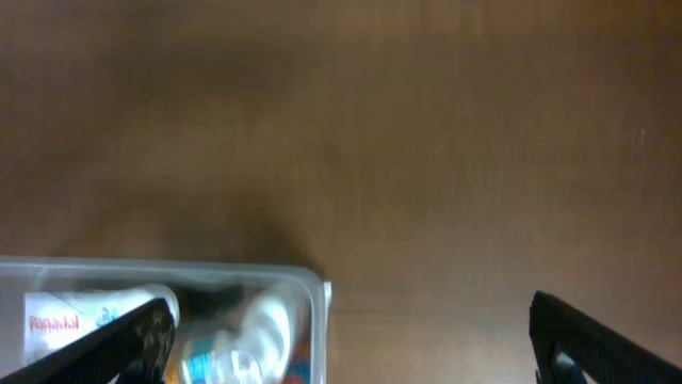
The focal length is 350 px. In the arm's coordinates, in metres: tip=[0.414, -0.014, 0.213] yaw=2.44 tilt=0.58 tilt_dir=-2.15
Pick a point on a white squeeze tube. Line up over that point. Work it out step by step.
White squeeze tube: pixel (65, 315)
Going straight down, the gripper lands at: (357, 265)
Gap right in the image ≈ -0.249 m
Gap up in the image ≈ -0.044 m
Image right, in the arm's axes = (cos(yaw), sin(yaw)) = (cos(2.44), sin(2.44)) = (-0.764, 0.645)
Image up, in the arm's axes = (-sin(yaw), cos(yaw)) = (-0.645, -0.764)
Move = gap right × image right + gap up × image up = -0.249 × (-0.764, 0.645) + (-0.044) × (-0.645, -0.764) = (0.219, -0.127) m
New position = tip + move = (0.414, -0.014) + (0.219, -0.127) = (0.633, -0.141) m
Length of the move = √(0.219² + (-0.127)²) = 0.253 m
Lined up to begin with (within 0.02 m)? 0.253 ≥ 0.02, so no
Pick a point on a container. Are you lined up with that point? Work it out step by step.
Container: pixel (29, 273)
Going straight down, the gripper lands at: (357, 265)
Gap right in the image ≈ -0.330 m
Gap up in the image ≈ -0.014 m
Image right, in the arm's axes = (cos(yaw), sin(yaw)) = (cos(2.44), sin(2.44)) = (-0.764, 0.645)
Image up, in the arm's axes = (-sin(yaw), cos(yaw)) = (-0.645, -0.764)
Move = gap right × image right + gap up × image up = -0.330 × (-0.764, 0.645) + (-0.014) × (-0.645, -0.764) = (0.261, -0.202) m
New position = tip + move = (0.414, -0.014) + (0.261, -0.202) = (0.675, -0.216) m
Length of the move = √(0.261² + (-0.202)²) = 0.330 m
Lined up (within 0.02 m)? 0.330 ≥ 0.02, so no
